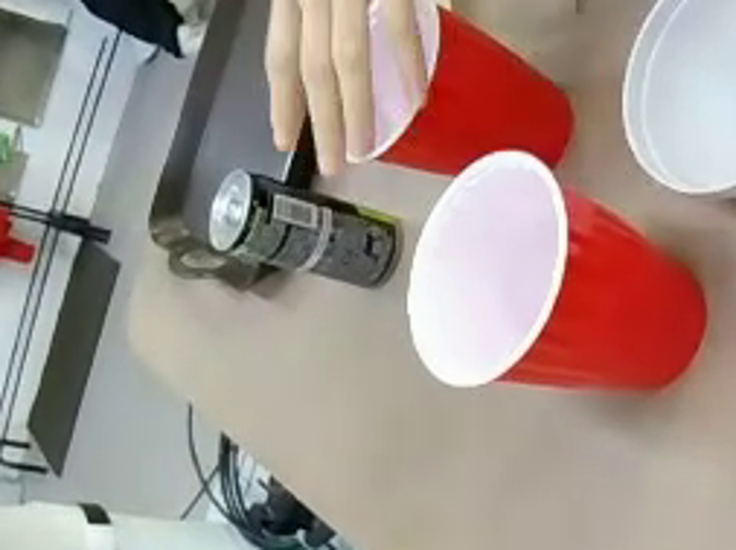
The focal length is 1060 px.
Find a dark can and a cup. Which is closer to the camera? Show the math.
Dark can: pixel (266, 225), depth ≈ 64.7 cm
Cup: pixel (493, 257), depth ≈ 46.0 cm
Depths: 46.0 < 64.7
Answer: cup
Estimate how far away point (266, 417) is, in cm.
79.1
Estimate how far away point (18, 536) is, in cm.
89.3
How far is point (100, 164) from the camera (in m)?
4.282
